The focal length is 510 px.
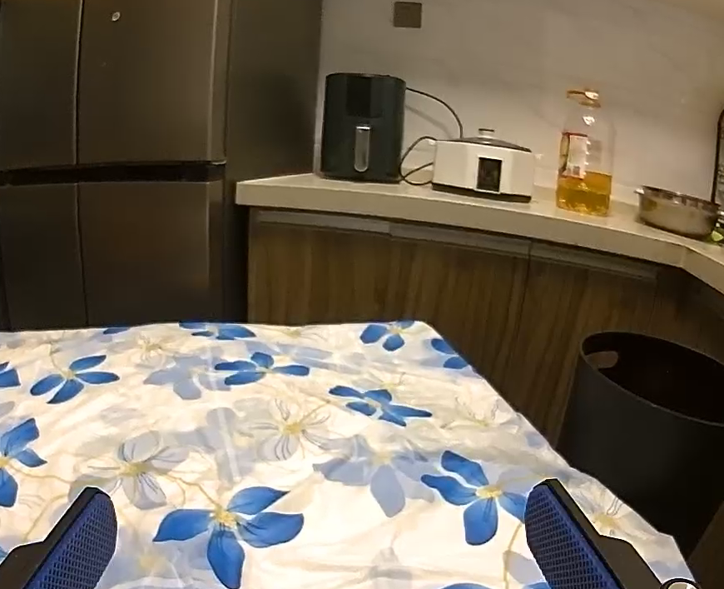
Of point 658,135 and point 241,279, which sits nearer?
point 241,279

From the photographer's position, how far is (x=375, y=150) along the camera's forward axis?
130.8cm

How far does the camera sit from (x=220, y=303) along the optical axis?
1.092 meters

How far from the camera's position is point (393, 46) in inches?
57.47

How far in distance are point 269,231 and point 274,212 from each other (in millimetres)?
45

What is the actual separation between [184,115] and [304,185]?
0.299 m

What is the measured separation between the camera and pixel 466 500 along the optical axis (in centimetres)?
35.7

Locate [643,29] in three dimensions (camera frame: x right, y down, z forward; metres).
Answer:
(0.901, -0.861, 1.272)

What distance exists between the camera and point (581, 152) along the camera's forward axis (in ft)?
4.014

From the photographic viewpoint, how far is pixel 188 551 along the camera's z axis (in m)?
0.268

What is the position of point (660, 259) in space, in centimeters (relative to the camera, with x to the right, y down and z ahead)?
(62.1, -8.8, 92.7)

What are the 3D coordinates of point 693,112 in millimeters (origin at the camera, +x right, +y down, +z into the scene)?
(1067, -610, 1302)

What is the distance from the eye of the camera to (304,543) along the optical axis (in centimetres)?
29.6

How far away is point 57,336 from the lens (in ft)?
1.840

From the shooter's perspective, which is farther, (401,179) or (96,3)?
(401,179)

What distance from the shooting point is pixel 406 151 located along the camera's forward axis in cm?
150.0

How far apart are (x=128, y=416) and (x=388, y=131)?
3.627 ft

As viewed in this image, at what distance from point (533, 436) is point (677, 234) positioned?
42.67 inches

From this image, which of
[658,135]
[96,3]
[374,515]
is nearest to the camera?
[374,515]

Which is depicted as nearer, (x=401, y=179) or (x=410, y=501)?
(x=410, y=501)

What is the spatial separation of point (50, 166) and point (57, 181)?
45mm

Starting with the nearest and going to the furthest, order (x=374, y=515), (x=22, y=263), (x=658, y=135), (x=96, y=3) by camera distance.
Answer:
(x=374, y=515) → (x=96, y=3) → (x=22, y=263) → (x=658, y=135)

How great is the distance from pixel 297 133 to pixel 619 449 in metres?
1.242
